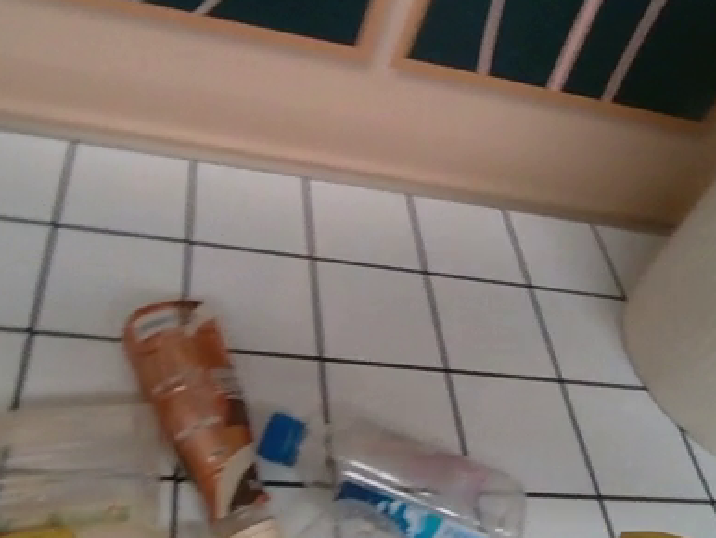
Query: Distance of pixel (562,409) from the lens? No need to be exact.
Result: about 57 centimeters
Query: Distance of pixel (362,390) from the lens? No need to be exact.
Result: about 53 centimeters
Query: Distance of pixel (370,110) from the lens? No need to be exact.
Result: about 67 centimeters
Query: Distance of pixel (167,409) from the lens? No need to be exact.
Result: about 42 centimeters
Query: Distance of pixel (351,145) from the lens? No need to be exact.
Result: about 69 centimeters
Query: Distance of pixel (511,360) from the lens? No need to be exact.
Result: about 59 centimeters
